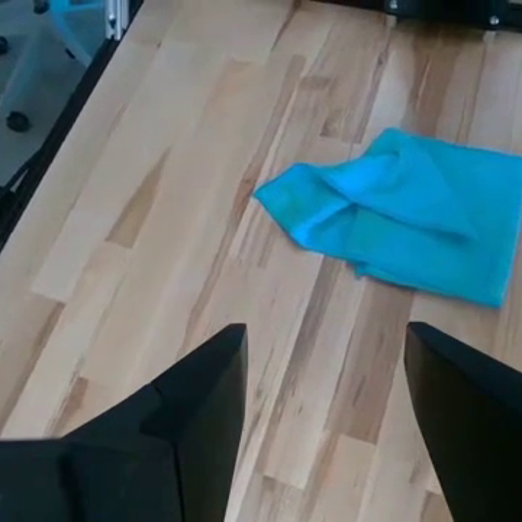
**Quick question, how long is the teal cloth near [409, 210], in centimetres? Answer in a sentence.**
A ruler laid along the teal cloth near [409, 210] would read about 23.1 centimetres.

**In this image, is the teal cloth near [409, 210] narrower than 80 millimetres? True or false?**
False.

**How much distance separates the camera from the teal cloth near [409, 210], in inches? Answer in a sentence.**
The range from the camera to the teal cloth near [409, 210] is 16.6 inches.

